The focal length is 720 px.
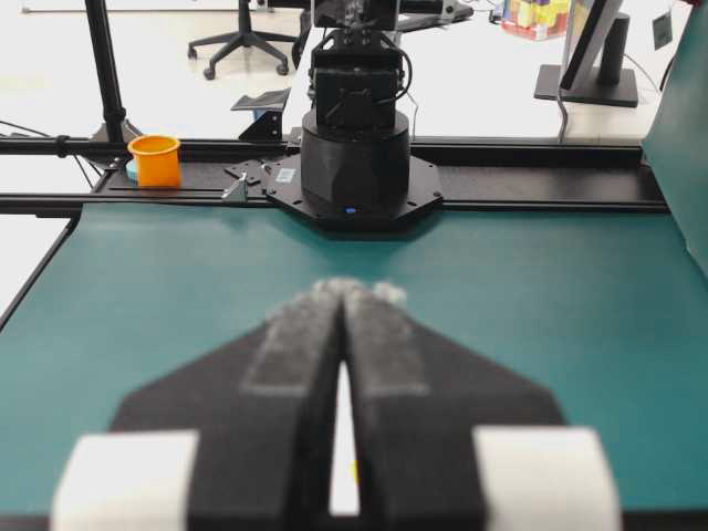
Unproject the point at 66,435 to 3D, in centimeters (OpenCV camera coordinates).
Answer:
(-20.6, 11.6, 52.3)

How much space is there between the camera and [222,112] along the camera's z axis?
2.828 m

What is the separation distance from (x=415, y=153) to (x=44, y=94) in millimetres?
2546

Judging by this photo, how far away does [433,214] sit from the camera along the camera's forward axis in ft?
2.802

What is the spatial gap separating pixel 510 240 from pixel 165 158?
42.8 cm

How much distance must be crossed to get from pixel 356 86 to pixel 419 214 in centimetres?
16.4

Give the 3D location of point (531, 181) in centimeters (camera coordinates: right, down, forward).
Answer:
(23.8, -12.4, 94.3)

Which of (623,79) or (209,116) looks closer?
(623,79)

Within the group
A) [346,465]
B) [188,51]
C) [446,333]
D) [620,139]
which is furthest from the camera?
[188,51]

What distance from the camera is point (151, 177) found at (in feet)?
2.933

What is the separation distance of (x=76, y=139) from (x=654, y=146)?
770 mm

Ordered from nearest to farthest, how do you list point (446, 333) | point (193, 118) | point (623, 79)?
1. point (446, 333)
2. point (623, 79)
3. point (193, 118)

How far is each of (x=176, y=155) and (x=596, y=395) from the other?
589 millimetres

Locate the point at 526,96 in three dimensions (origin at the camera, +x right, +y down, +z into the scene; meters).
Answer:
(0.300, -0.306, 1.225)

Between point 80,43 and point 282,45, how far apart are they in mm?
1067

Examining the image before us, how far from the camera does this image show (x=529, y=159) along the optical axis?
3.278 feet

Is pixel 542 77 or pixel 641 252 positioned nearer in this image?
pixel 641 252

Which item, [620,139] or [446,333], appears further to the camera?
[620,139]

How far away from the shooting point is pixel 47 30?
13.068 ft

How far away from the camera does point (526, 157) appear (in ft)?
3.276

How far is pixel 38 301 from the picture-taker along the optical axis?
2.216ft

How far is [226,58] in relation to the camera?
3.569 meters

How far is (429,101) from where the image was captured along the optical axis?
1.192 meters
